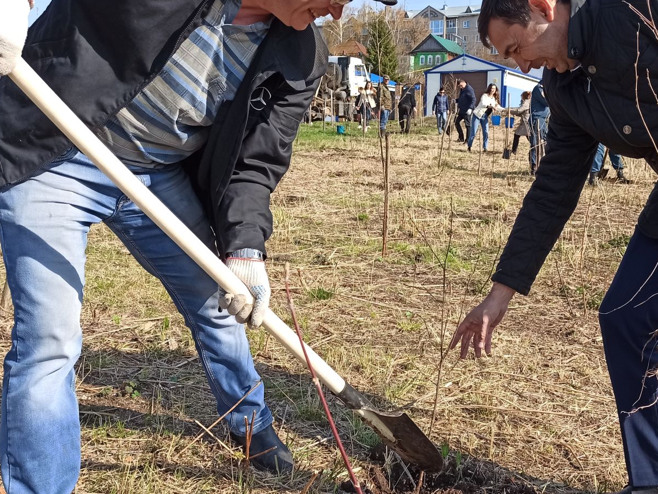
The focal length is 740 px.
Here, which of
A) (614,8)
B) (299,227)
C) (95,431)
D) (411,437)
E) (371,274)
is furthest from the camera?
(299,227)

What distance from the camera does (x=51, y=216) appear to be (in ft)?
6.76

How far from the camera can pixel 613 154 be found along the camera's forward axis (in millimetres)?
8728

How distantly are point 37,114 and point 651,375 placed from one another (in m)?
1.92

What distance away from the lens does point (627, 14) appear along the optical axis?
1987 mm

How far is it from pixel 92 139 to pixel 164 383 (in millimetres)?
1853

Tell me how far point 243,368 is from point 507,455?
3.56 feet

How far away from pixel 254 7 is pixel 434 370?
2.08m

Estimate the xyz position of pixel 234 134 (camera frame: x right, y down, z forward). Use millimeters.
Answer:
(-287, -346, 2317)

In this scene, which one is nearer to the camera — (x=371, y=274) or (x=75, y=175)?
(x=75, y=175)

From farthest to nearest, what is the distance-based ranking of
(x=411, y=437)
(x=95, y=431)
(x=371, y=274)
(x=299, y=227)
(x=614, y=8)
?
1. (x=299, y=227)
2. (x=371, y=274)
3. (x=95, y=431)
4. (x=411, y=437)
5. (x=614, y=8)

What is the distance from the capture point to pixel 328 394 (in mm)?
3111

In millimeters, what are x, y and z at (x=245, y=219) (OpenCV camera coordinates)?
(-259, -86, 2359)

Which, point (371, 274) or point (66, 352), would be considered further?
point (371, 274)

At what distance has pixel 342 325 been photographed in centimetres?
426

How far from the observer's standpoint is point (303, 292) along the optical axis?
4.83 m

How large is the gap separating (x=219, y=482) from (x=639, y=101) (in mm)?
1891

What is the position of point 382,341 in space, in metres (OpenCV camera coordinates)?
(0.30, 0.52, 4.02)

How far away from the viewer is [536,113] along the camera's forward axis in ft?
36.2

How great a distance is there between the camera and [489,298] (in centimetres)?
251

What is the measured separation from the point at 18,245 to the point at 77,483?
0.94 meters

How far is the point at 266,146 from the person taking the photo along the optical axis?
2422 mm

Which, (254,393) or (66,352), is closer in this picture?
(66,352)
